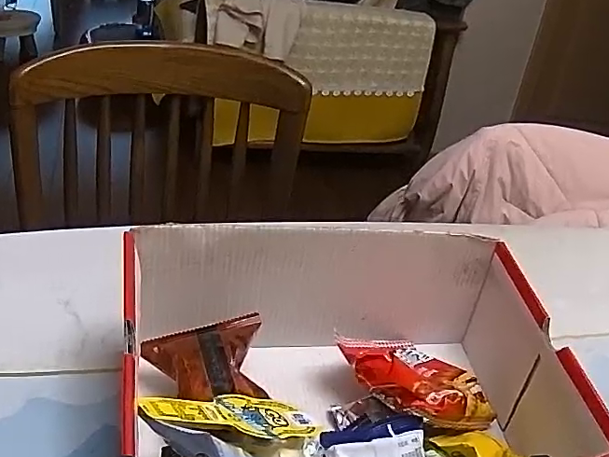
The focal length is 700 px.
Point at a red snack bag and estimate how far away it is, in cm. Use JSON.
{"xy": [416, 383], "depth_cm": 46.4}
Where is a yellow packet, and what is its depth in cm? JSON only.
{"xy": [473, 450], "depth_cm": 45.9}
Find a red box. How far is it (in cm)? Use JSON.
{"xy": [458, 295], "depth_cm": 55.8}
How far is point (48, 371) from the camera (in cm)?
48.4
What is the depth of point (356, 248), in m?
0.510
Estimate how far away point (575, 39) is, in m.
2.331
